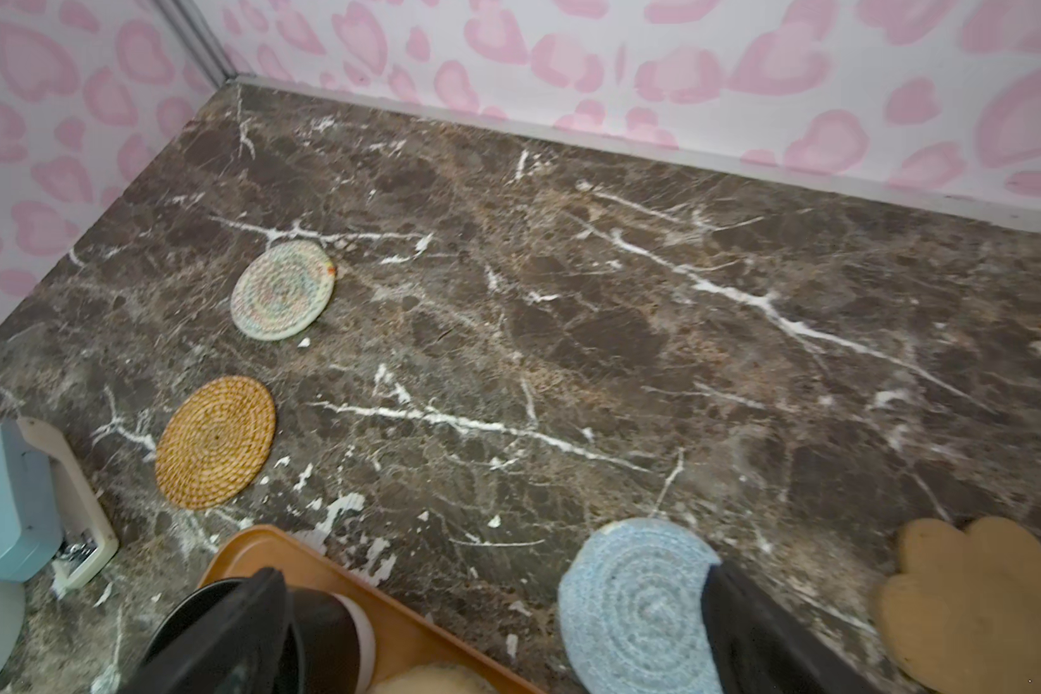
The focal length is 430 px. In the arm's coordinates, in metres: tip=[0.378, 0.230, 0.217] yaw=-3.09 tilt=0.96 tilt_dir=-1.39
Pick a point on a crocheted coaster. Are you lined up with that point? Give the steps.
Crocheted coaster: at (638, 616)
Spot straight below the gripper: (546, 586)
Error right in the picture ~ 0.054 m
Error up in the picture ~ -0.015 m
Picture right, in the arm's axes = (cos(yaw), sin(yaw)) = (cos(-3.09), sin(-3.09)) = (-0.999, -0.052)
Picture up, in the arm's axes = (-sin(yaw), cos(yaw)) = (0.052, -0.999)
Move = error right * picture right + error up * picture up = 0.054 * (-0.999, -0.052) + (-0.015) * (0.052, -0.999) = (-0.055, 0.012) m
Target = tip + move = (0.378, 0.230) + (-0.055, 0.012) = (0.323, 0.242) m
Length of the move = sqrt((-0.055)**2 + 0.012**2) = 0.056 m
Lined up (within 0.02 m)? 0.056 >= 0.02, so no
